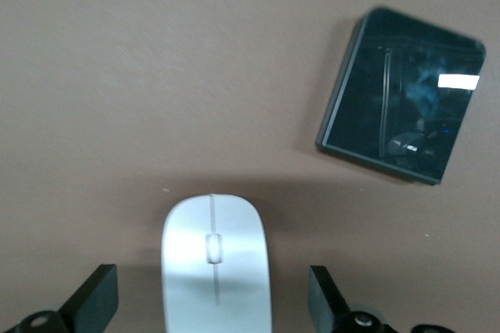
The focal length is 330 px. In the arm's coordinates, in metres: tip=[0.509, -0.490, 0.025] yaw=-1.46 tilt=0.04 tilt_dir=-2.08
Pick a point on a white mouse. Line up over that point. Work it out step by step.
White mouse: at (216, 273)
Going straight down, the gripper lands at: (213, 273)
Offset right in the image ≈ 0.001 m
Offset up in the image ≈ 0.002 m
Image right, in the arm's axes = (cos(yaw), sin(yaw)) = (cos(-1.46), sin(-1.46)) = (0.111, -0.994)
Image up, in the arm's axes = (-sin(yaw), cos(yaw)) = (0.994, 0.111)
Move = offset right × image right + offset up × image up = 0.001 × (0.111, -0.994) + 0.002 × (0.994, 0.111) = (0.002, -0.001) m
New position = tip + move = (0.509, -0.490) + (0.002, -0.001) = (0.511, -0.491) m
Distance to move = √(0.002² + (-0.001)²) = 0.002 m
Lined up before moving (within 0.02 m)? 0.002 < 0.02, so yes
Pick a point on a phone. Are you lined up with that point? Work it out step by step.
Phone: at (402, 106)
Going straight down, the gripper lands at: (213, 273)
Offset right in the image ≈ 0.100 m
Offset up in the image ≈ 0.082 m
Image right, in the arm's axes = (cos(yaw), sin(yaw)) = (cos(-1.46), sin(-1.46)) = (0.111, -0.994)
Image up, in the arm's axes = (-sin(yaw), cos(yaw)) = (0.994, 0.111)
Move = offset right × image right + offset up × image up = 0.100 × (0.111, -0.994) + 0.082 × (0.994, 0.111) = (0.093, -0.090) m
New position = tip + move = (0.509, -0.490) + (0.093, -0.090) = (0.602, -0.580) m
Distance to move = √(0.093² + (-0.090)²) = 0.129 m
Lined up (within 0.02 m)? 0.129 ≥ 0.02, so no
